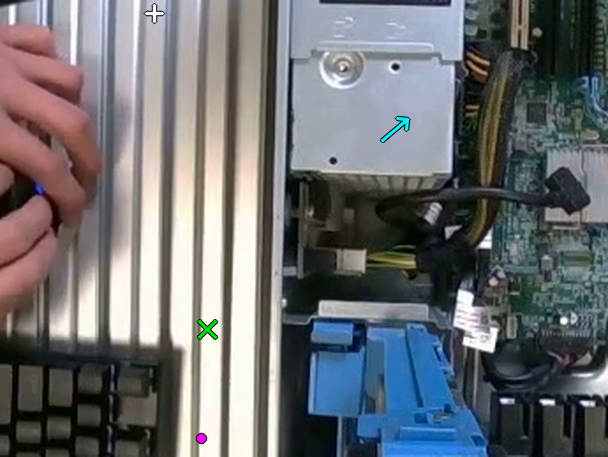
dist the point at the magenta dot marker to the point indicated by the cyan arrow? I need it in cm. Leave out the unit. 26.9
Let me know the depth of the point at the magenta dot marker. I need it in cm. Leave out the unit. 44.3
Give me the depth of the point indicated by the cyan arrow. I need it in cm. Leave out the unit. 26.8
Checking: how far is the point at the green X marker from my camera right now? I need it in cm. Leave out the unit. 44.6
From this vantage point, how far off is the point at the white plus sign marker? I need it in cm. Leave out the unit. 45.7
